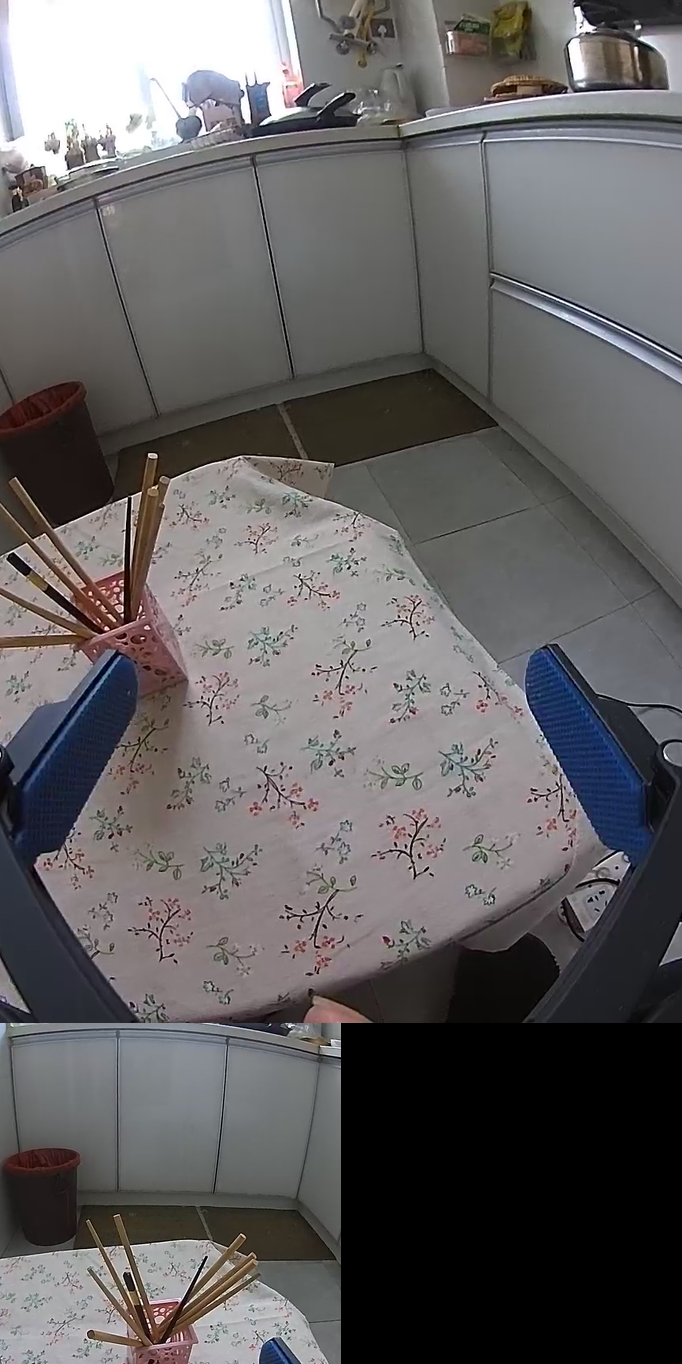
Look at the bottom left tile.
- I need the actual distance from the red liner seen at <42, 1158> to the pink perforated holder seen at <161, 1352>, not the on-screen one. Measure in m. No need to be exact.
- The direct distance between the red liner seen at <42, 1158> and the pink perforated holder seen at <161, 1352> works out to 1.02 m.
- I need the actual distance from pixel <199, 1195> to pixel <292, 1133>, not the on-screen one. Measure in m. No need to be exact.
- The direct distance between pixel <199, 1195> and pixel <292, 1133> works out to 0.49 m.
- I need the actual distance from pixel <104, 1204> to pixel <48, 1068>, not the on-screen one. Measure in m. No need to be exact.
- The direct distance between pixel <104, 1204> and pixel <48, 1068> works out to 0.61 m.
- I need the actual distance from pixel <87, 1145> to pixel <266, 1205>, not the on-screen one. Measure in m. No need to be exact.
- The direct distance between pixel <87, 1145> and pixel <266, 1205> works out to 0.83 m.
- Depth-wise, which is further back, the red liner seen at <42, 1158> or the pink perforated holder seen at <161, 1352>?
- Between the red liner seen at <42, 1158> and the pink perforated holder seen at <161, 1352>, the one lying at greater depth is the red liner.
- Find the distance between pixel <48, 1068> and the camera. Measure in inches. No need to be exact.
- The camera is separated from pixel <48, 1068> by 45 in.
